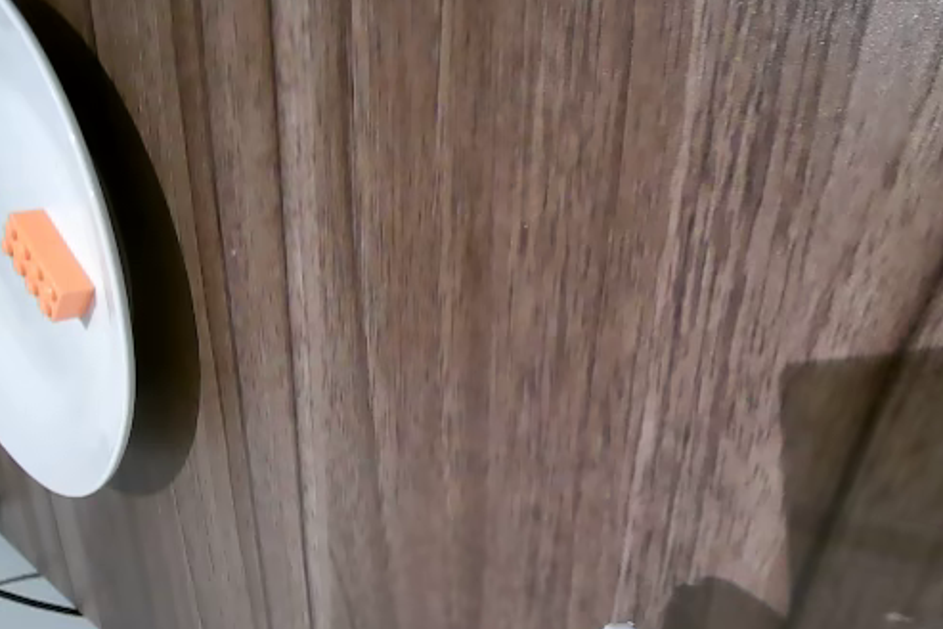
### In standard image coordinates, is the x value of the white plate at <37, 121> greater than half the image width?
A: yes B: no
B

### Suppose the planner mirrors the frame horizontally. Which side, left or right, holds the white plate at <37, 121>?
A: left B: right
B

